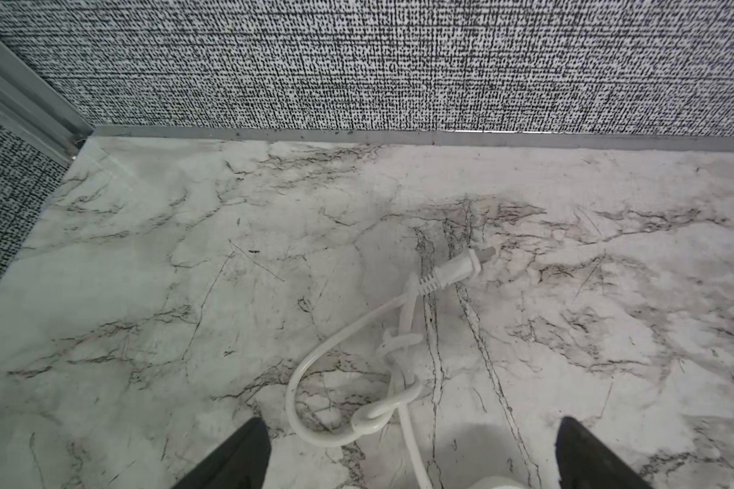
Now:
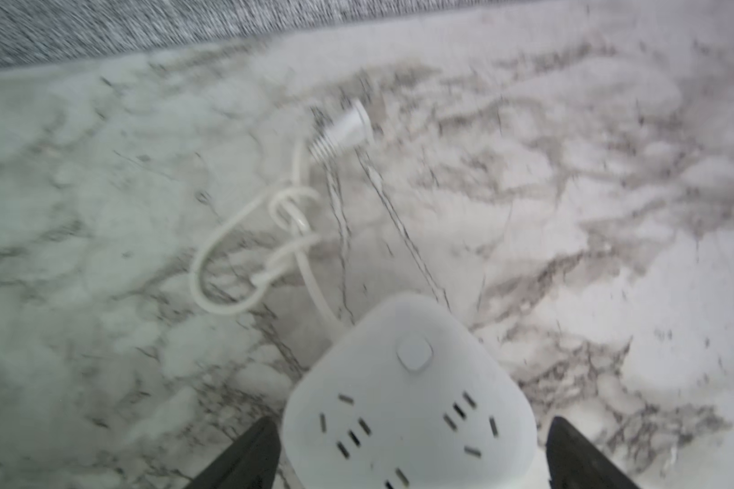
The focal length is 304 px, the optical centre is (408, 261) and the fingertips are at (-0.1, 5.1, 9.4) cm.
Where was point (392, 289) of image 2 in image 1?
[486, 460]
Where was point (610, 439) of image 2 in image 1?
out of view
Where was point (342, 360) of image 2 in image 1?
out of view
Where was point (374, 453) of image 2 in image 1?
out of view
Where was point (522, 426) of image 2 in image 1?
out of view
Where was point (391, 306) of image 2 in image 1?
out of view
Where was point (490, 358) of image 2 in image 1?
out of view
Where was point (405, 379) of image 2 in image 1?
out of view
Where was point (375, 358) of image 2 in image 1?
out of view
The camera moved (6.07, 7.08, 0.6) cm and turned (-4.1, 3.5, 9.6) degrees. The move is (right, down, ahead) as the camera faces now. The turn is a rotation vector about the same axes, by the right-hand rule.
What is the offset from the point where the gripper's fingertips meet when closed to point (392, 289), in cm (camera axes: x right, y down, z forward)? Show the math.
Match in image 1: (486, 460)
Lens distortion: small, but non-square pixels can throw off triangulation
Depth by eye ≈ 18.9 cm
Right of the camera = (x − centre x) × depth / focal length = (392 − 408) × 18.9 / 304 = -1.0 cm
Down from the camera = (y − centre y) × depth / focal length = (289 − 261) × 18.9 / 304 = 1.7 cm
From the fingertips = (right, down, depth) − fingertips = (-1.0, 1.7, 18.9) − (-0.1, 5.1, 9.4) = (-0.9, -3.4, 9.5) cm
Between the fingers? no
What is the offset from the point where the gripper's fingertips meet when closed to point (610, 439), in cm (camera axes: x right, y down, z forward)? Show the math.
Match in image 1: out of view, so can't triangulate
Depth by eye ≈ 15.9 cm
Right of the camera ≈ 10.6 cm
Down from the camera ≈ 8.7 cm
From the fingertips = (right, down, depth) − fingertips = (10.6, 8.7, 15.9) − (-0.1, 5.1, 9.4) = (10.7, 3.6, 6.5) cm
Between the fingers? no
